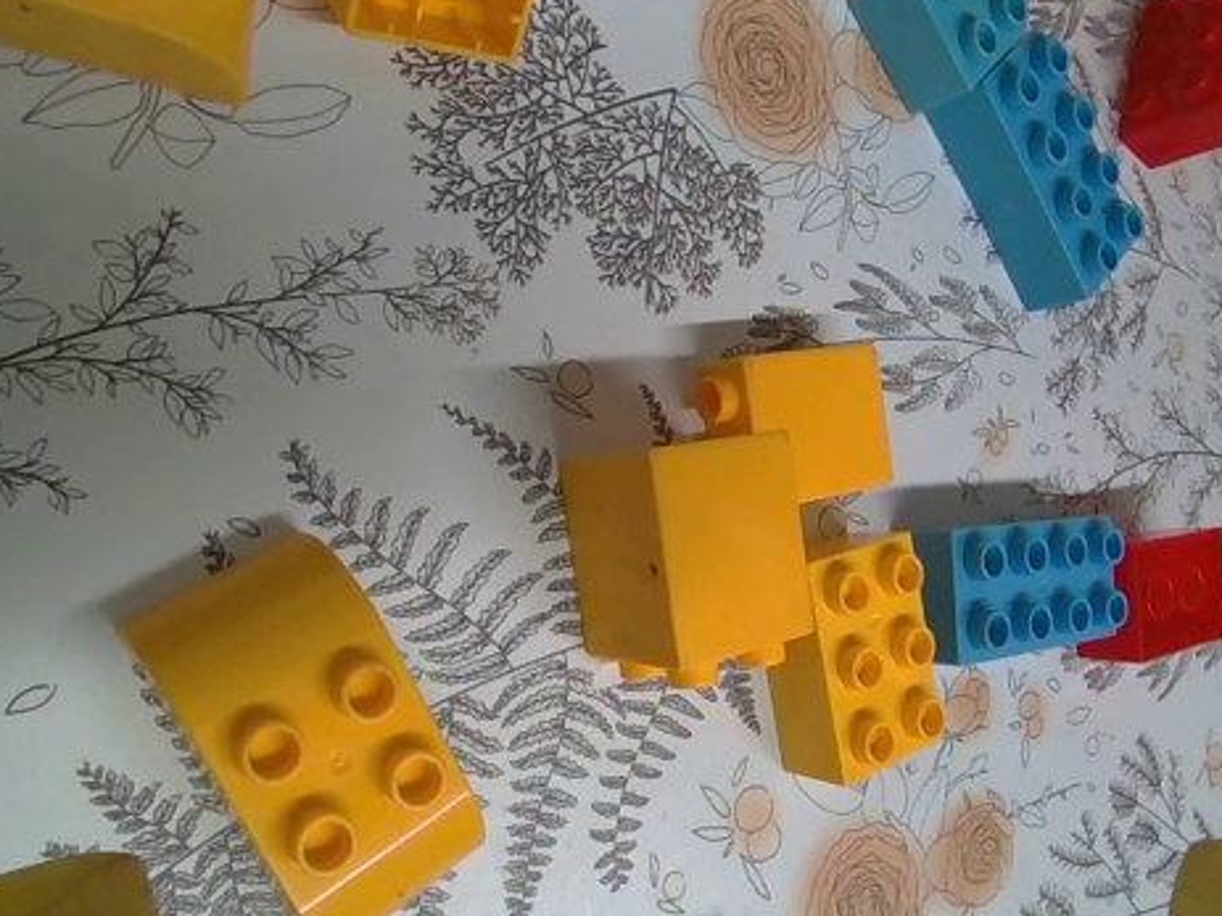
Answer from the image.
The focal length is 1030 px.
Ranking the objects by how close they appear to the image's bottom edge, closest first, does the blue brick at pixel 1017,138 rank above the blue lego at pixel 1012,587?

No

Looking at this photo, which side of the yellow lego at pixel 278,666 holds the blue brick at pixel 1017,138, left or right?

Right

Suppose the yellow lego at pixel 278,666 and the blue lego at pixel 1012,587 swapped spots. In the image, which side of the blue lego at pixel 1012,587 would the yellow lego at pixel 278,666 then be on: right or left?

Right

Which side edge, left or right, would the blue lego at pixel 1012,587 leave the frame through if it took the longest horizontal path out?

Left

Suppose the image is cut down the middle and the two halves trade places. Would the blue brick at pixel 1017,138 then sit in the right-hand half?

No

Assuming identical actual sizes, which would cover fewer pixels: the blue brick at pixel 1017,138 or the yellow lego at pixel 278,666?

The blue brick

